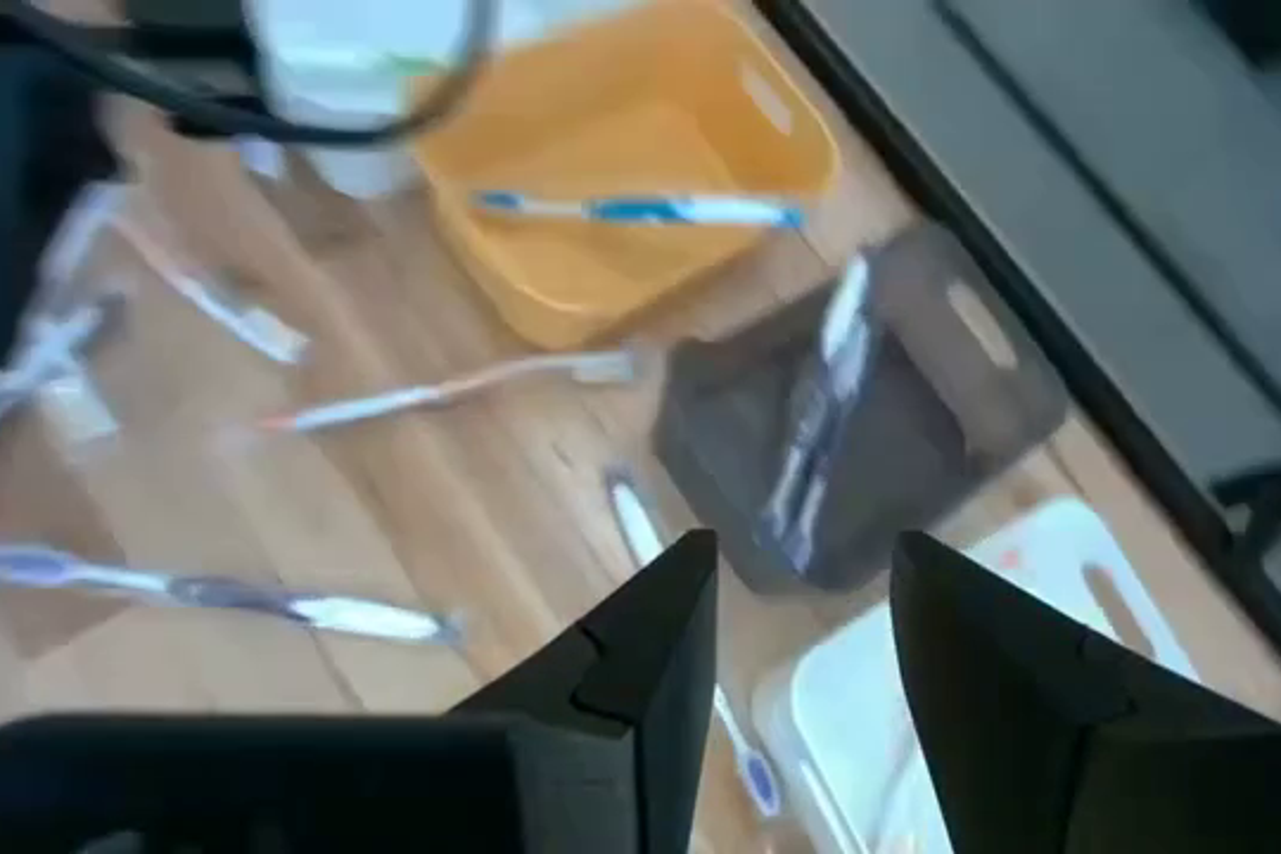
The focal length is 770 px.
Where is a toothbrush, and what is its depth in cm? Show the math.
Pixel: (615, 209)
Endpoints: (475, 205), (802, 212)
Apparent size = √((802 - 475)² + (212 - 205)²) = 327 px
Real size ≈ 18.1 cm
Depth = focal length · real size / apparent size = 770 · 18.1 / 327 = 42.6 cm
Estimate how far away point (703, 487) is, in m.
0.407
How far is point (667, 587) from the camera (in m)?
0.084
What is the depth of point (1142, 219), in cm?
199.4
